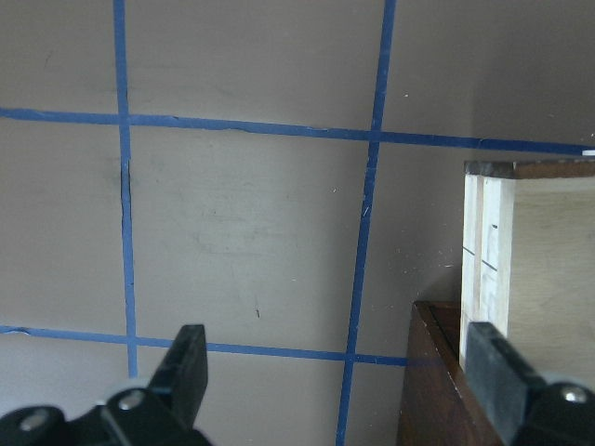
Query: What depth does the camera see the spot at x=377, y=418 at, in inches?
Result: 19 inches.
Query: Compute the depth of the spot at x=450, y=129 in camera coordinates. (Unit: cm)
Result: 40 centimeters.
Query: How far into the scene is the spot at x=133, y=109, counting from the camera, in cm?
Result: 41 centimeters.
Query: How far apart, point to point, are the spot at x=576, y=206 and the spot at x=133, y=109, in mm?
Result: 380 millimeters.
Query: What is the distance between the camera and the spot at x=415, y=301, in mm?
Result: 449 millimeters.
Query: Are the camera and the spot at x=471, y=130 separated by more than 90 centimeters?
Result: No.
